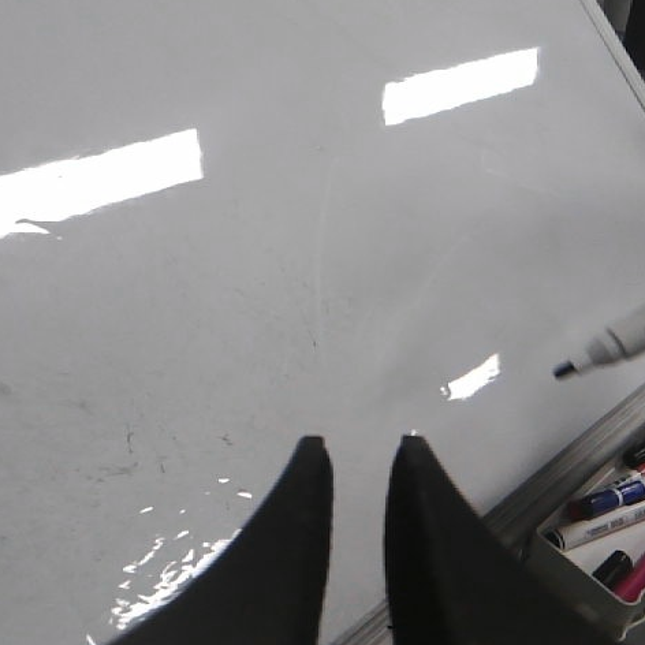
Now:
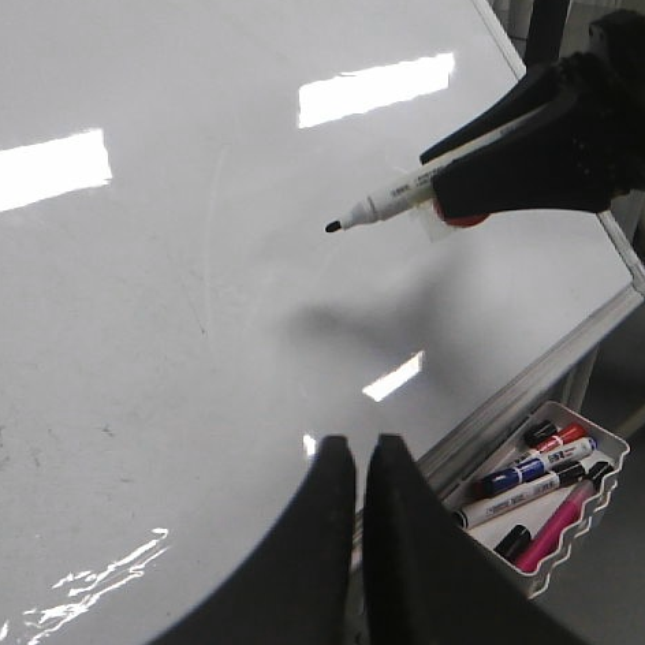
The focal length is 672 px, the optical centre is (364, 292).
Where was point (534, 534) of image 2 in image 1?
[636, 561]
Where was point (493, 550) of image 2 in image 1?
[592, 574]
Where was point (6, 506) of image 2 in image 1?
[134, 510]
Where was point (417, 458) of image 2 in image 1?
[524, 478]
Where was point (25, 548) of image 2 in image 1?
[150, 553]
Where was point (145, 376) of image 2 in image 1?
[261, 387]
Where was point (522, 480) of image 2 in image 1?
[623, 503]
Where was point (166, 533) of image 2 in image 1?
hidden
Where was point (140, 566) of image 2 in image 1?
hidden
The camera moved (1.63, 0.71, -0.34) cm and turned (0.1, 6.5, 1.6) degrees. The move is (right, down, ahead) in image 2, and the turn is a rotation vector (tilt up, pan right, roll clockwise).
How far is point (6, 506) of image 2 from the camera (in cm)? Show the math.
Match in image 1: (134, 510)
Lens distortion: small
Corrected for the turn = (134, 510) rotated by (-0.1, -6.5, -1.6) degrees = (51, 529)
Disparity in x = 51 - 6 = 45 px
Pixels from centre = 51 - 364 = -313 px
Depth = (focal length × move right - pixels from centre × move ahead) / disparity = (672 × 1.63 - (-313) × (-0.34)) / 45 = (1095.36 - 106.42) / 45 = 988.94 / 45 = 22.0 cm
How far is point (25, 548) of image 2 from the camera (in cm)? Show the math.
Match in image 1: (150, 553)
Lens distortion: small
Corrected for the turn = (150, 553) rotated by (-0.1, -6.5, -1.6) degrees = (70, 573)
Disparity in x = 70 - 25 = 45 px
Pixels from centre = 70 - 364 = -294 px
Depth = (focal length × move right - pixels from centre × move ahead) / disparity = (672 × 1.63 - (-294) × (-0.34)) / 45 = (1095.36 - 99.96) / 45 = 995.4 / 45 = 22.1 cm
